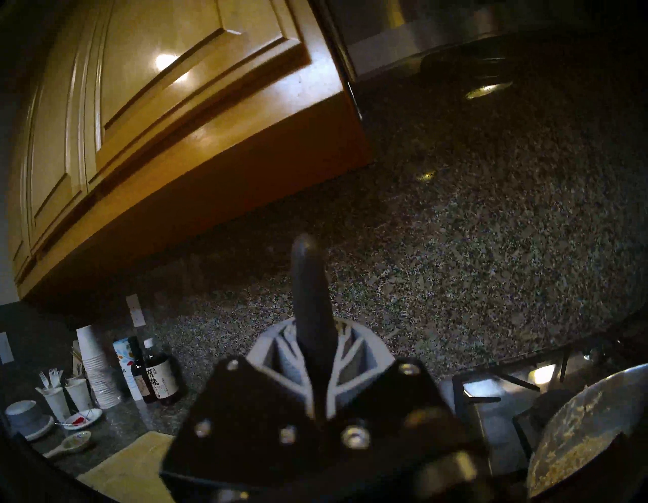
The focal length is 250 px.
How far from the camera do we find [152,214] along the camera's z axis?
40.8 cm

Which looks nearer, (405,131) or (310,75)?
(310,75)

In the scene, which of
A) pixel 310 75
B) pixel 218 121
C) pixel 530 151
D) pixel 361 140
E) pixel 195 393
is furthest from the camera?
pixel 195 393

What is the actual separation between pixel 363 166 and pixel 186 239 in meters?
0.51

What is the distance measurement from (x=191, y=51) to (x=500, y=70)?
1.788 feet

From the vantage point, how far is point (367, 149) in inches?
16.19

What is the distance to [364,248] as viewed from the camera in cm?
51.6

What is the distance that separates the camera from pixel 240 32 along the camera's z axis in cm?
23.9

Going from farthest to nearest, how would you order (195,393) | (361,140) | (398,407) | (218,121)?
(195,393), (361,140), (218,121), (398,407)

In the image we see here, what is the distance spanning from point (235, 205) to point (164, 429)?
0.57 metres

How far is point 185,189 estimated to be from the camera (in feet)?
1.16

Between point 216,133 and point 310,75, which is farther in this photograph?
point 216,133

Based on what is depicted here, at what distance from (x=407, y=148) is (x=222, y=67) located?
0.36 metres

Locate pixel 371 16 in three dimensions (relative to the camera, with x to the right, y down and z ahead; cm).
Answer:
(8.8, -39.3, 35.2)

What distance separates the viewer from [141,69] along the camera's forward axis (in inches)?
11.54

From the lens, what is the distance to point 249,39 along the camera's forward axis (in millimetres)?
236

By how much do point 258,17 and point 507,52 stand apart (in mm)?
477

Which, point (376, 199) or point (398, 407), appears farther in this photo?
point (376, 199)

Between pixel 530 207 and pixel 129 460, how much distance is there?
0.93 m

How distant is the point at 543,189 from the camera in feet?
1.30

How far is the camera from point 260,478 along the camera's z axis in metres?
0.04

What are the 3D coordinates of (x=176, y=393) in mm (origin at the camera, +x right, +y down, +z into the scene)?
(-434, 436, 672)

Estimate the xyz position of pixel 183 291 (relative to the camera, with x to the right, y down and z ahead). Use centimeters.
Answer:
(-39.5, 12.2, 68.8)
